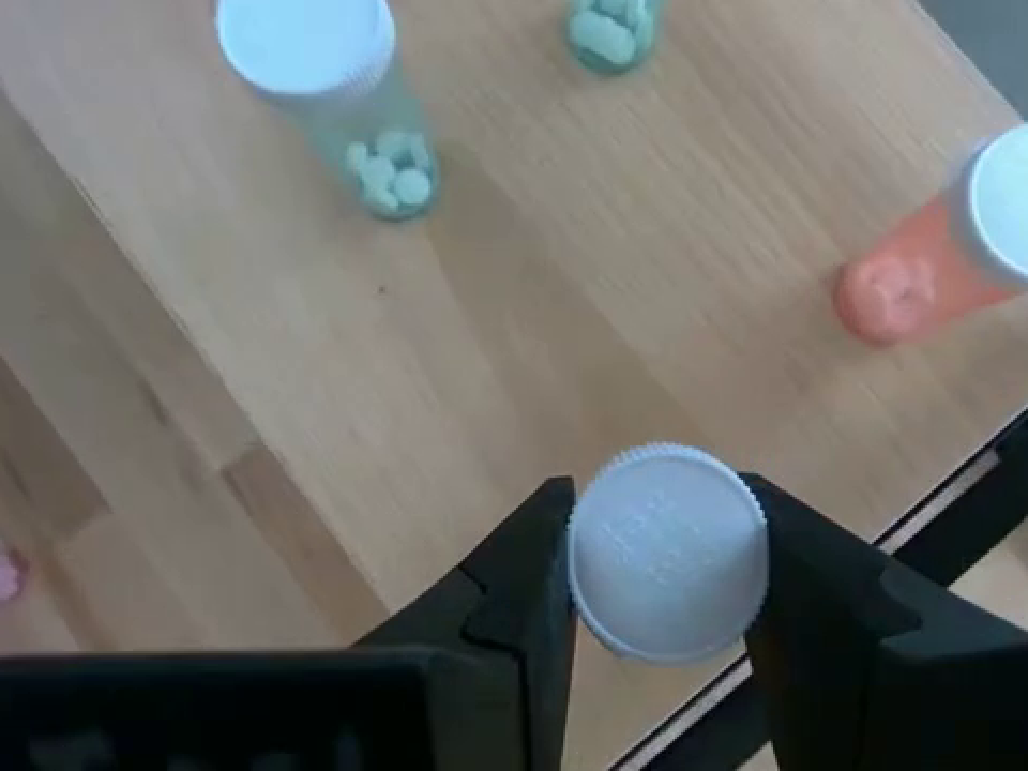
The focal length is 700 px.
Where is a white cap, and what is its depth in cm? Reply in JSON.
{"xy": [667, 523], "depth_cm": 8.5}
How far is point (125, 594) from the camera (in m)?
0.298
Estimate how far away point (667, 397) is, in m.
0.165
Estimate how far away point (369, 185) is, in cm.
15.8
